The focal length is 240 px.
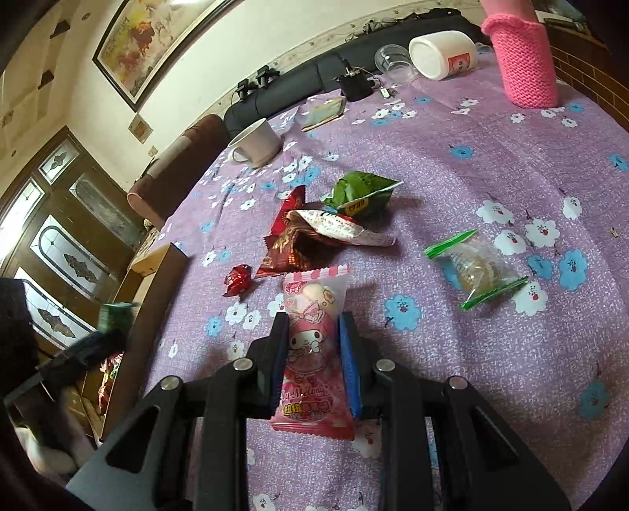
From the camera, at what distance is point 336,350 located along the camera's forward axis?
0.372 ft

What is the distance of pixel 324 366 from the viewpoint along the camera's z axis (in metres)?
0.107

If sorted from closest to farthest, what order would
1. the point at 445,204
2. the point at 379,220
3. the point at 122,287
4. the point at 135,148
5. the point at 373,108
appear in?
the point at 445,204 → the point at 379,220 → the point at 373,108 → the point at 122,287 → the point at 135,148

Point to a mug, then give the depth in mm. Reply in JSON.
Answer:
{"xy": [258, 144], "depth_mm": 367}

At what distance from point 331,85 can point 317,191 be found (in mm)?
1254

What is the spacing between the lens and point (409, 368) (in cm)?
10.4

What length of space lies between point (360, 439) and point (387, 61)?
52.3 centimetres

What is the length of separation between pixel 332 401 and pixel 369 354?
0.105 feet

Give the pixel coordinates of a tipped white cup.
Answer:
(442, 53)

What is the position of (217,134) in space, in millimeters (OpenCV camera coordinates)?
(-735, -976, 1609)

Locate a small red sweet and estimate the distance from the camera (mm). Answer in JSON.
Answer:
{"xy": [238, 279], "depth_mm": 203}

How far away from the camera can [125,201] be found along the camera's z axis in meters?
2.535

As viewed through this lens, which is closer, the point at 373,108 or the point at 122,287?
the point at 373,108

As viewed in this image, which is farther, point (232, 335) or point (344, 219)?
point (232, 335)

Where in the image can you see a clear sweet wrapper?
[478,269]

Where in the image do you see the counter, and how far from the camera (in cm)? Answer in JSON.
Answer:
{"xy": [472, 177], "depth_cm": 14.7}

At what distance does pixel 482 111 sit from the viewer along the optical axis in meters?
0.183

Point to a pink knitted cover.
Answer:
[523,59]

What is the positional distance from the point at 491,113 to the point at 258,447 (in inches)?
14.29

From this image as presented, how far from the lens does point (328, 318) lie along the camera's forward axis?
0.120 m

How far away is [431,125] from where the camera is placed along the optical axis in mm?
214

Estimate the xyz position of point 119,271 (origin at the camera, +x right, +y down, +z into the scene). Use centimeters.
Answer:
(-248.6, 15.4, 238.8)

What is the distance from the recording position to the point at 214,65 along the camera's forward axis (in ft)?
4.151
